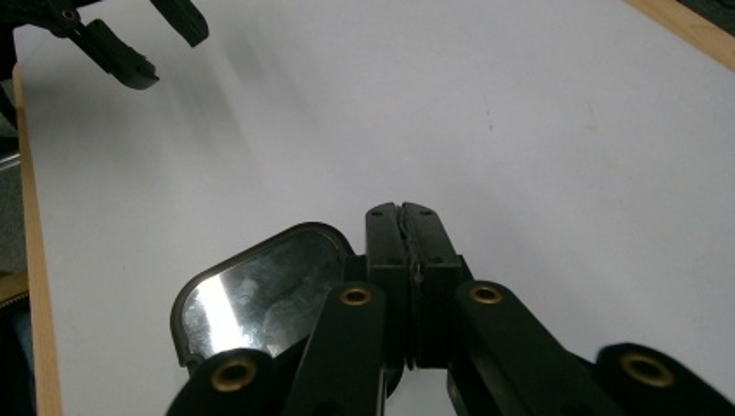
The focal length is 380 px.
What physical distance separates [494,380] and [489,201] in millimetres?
202

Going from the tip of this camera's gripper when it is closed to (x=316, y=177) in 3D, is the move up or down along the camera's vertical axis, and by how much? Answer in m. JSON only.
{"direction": "up", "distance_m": 0.030}

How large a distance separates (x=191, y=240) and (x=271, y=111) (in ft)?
0.38

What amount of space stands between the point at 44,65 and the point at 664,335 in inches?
20.23

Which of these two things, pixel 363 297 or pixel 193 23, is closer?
pixel 363 297

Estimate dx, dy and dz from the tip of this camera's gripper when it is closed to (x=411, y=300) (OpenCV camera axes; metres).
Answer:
(0.001, 0.012, -0.031)

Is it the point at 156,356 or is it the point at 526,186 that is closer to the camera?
the point at 156,356

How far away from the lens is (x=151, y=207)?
0.869 ft

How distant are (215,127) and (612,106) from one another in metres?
0.30

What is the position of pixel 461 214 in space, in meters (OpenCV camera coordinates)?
(0.062, 0.003, 0.244)

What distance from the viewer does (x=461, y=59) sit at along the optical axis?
30.8 centimetres

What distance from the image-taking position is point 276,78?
0.31 metres

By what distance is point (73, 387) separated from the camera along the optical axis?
21.4 centimetres

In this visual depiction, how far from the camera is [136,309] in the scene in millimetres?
232

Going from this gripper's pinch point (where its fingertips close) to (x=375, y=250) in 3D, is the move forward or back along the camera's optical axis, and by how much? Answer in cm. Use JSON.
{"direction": "back", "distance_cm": 2.7}

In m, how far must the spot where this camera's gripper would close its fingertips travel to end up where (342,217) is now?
0.14

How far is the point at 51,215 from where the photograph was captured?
26.7 cm

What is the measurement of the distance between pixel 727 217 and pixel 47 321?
0.42 m

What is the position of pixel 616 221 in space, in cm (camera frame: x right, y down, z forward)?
(15.6, 0.7, 23.3)

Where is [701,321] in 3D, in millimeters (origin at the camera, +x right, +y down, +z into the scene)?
(182, 61, 203)

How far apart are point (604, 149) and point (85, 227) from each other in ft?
1.19

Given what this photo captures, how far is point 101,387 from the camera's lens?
0.21 meters

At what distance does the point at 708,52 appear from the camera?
29.1 cm

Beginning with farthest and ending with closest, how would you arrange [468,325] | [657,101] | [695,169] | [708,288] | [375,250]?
1. [657,101]
2. [695,169]
3. [708,288]
4. [375,250]
5. [468,325]

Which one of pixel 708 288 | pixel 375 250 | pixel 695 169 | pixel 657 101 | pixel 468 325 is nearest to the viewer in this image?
pixel 468 325

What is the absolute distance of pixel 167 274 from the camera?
9.51 inches
